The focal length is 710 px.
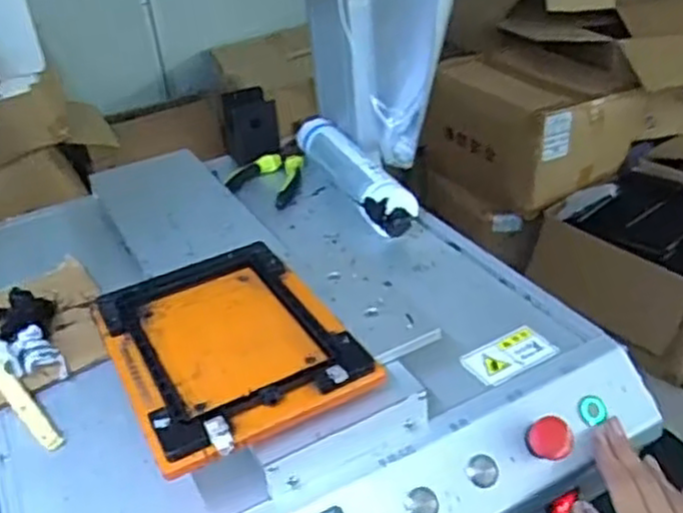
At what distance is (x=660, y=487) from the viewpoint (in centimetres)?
47.9

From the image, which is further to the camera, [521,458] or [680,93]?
[680,93]

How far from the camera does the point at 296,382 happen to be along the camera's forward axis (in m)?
0.461

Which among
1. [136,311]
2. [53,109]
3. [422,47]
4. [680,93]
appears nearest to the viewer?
[136,311]

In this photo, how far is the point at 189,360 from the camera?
0.497 meters

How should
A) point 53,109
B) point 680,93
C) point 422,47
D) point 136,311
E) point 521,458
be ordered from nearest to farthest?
point 521,458 < point 136,311 < point 422,47 < point 53,109 < point 680,93

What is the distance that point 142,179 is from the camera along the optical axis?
31.58 inches

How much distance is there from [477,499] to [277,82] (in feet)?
6.065

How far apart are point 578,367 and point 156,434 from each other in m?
0.305

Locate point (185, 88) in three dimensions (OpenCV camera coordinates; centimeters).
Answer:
(-48.4, -52.2, 222.2)

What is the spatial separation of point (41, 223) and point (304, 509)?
0.480 metres

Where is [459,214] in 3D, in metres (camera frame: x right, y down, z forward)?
(0.345, -0.122, 2.095)

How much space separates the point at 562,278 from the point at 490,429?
134.9 centimetres

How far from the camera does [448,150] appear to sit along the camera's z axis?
202.7 cm

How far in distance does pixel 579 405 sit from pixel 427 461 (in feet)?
0.408

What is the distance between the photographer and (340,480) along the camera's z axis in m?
0.463

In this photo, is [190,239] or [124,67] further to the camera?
[124,67]

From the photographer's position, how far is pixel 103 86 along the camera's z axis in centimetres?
218.3

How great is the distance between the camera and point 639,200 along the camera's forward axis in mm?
1917

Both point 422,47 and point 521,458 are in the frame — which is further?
point 422,47

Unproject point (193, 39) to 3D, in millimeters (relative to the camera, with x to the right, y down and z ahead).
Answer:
(-444, -651, 2147)

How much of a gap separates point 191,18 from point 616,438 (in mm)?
1919

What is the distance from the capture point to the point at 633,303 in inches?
63.95
